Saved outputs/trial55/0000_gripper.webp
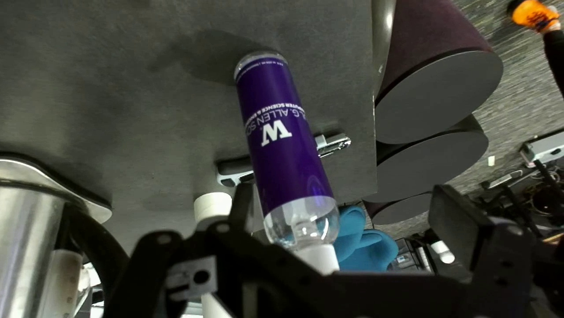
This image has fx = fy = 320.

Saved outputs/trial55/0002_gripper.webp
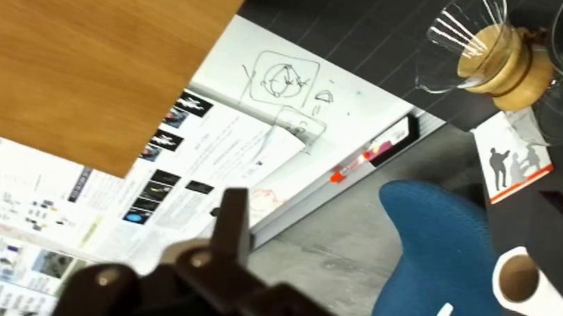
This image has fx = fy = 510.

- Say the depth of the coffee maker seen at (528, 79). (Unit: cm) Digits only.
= 62.2
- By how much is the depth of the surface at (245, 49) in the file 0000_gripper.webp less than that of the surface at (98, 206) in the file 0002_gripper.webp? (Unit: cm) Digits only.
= 128.9
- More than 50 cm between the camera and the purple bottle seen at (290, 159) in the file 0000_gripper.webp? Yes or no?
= no
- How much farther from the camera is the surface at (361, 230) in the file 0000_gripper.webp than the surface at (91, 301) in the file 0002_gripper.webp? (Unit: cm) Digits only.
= 243.4
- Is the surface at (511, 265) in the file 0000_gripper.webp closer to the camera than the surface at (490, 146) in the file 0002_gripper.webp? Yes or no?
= yes
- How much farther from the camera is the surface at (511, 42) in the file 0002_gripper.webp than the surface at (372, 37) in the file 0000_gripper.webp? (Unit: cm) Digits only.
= 33.4
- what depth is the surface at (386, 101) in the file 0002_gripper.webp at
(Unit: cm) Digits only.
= 106.2
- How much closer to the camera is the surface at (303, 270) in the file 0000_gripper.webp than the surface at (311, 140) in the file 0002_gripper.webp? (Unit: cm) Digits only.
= 111.1
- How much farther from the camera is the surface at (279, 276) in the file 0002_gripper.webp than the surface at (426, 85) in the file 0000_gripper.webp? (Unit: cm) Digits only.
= 72.6
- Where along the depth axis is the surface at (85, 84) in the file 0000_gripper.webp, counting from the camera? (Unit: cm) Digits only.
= 24.6
